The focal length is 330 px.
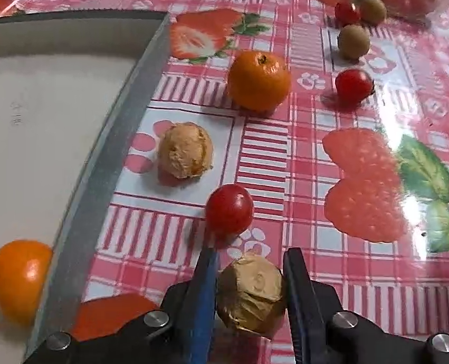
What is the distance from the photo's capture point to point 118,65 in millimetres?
209

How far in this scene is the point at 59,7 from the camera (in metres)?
0.279

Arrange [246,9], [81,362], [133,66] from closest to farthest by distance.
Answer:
[81,362]
[133,66]
[246,9]

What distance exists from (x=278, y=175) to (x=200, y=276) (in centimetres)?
8.2

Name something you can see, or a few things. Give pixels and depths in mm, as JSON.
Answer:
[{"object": "red tomato", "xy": [230, 207], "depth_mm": 136}, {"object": "red patterned tablecloth", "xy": [433, 110], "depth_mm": 198}, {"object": "gold-foil wrapped ball", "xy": [251, 299], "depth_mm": 96}, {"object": "pale wrapped ball", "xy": [185, 149], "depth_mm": 150}, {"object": "kiwi", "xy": [353, 41], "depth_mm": 212}]

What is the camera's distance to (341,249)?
0.471ft

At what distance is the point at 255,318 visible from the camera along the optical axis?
9.6 centimetres

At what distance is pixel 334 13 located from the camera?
253 millimetres

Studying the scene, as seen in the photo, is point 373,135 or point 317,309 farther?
point 373,135

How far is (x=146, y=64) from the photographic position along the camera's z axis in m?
0.169

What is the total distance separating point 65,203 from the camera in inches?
5.98

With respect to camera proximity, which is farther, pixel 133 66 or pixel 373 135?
pixel 133 66

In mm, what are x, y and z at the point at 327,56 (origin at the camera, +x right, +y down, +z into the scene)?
(77, -96, 226)

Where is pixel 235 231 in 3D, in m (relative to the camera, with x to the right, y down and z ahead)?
(0.004, 0.021, 0.139)

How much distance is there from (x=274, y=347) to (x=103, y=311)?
74mm

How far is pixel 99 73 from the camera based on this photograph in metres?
0.205

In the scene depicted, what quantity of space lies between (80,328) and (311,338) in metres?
0.102

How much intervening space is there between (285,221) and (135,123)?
9.6 cm
